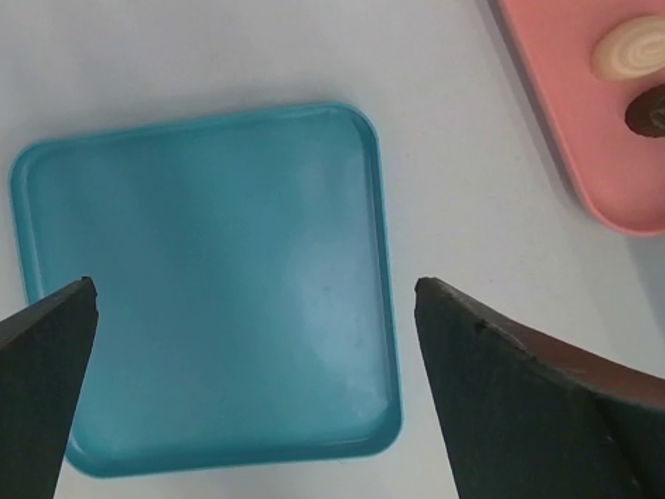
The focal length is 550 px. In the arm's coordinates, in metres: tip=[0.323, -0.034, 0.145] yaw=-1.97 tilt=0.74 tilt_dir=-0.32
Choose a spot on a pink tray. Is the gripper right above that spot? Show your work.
Pink tray: pixel (638, 182)
Going straight down, the gripper lands at: (277, 218)
Error right in the picture ~ 0.176 m
Error up in the picture ~ 0.017 m
Picture right, in the arm's axes = (cos(yaw), sin(yaw)) = (cos(-1.97), sin(-1.97)) = (-0.389, -0.921)
Picture up, in the arm's axes = (-sin(yaw), cos(yaw)) = (0.921, -0.389)
Move = error right * picture right + error up * picture up = 0.176 * (-0.389, -0.921) + 0.017 * (0.921, -0.389) = (-0.053, -0.169) m
Target = tip + move = (0.323, -0.034) + (-0.053, -0.169) = (0.270, -0.203) m
Distance to move = sqrt((-0.053)**2 + (-0.169)**2) = 0.177 m
Lined up (within 0.02 m)? 0.177 >= 0.02, so no
